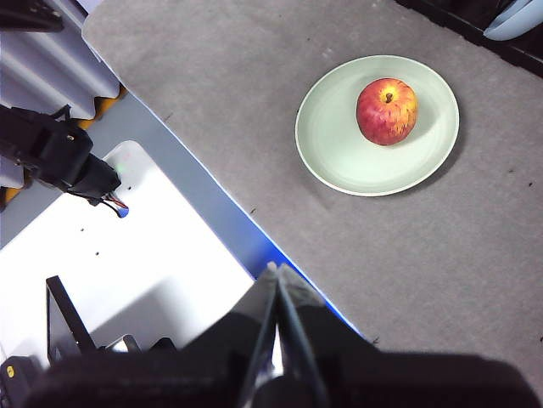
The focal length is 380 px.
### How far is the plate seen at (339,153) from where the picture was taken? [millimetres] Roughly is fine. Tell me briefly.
505 mm.

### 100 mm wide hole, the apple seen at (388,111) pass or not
yep

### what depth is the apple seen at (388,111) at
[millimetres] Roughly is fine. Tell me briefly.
Its depth is about 433 mm.

